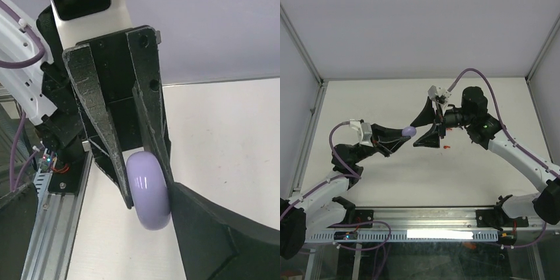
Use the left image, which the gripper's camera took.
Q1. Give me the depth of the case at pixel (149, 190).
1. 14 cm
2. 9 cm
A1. 1

